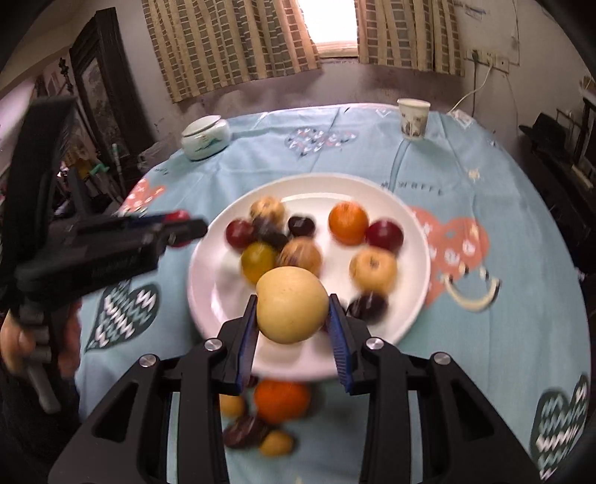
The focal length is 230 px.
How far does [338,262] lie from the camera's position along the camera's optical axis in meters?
0.243

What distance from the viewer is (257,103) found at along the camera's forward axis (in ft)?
3.498

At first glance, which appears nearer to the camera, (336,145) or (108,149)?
(336,145)

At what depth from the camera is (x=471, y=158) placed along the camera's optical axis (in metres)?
0.318

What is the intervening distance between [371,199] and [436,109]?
39.09 inches

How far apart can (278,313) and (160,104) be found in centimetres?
170.4

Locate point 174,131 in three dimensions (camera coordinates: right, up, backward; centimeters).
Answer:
(-84.2, 78.0, -130.6)

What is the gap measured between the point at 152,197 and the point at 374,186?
46.6 centimetres

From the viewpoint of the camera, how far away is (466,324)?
167 millimetres

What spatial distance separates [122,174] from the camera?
134.3 cm

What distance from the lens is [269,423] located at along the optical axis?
137 mm

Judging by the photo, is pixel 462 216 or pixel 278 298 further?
pixel 462 216

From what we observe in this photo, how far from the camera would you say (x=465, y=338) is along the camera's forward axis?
0.159 meters

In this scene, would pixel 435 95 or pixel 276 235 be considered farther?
pixel 435 95

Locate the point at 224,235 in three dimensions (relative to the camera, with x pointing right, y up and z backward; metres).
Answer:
(-0.092, 0.010, -0.286)

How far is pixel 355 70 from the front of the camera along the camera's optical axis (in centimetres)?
81.3

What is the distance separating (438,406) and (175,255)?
34.4 centimetres
